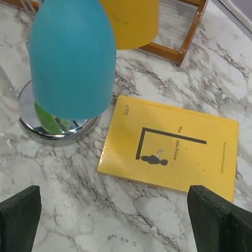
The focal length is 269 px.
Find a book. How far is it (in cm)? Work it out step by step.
Location: (170, 153)
Edge pixels: (107, 133), (236, 162)
Apparent span = √((236 - 107)² + (162 - 133)²) = 132 px
Actual span ≈ 21.7 cm
Distance = focal length · actual span / apparent span = 269 · 21.7 / 132 = 44.2 cm
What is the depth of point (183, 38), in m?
0.553
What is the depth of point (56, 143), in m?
0.447
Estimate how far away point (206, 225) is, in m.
0.119
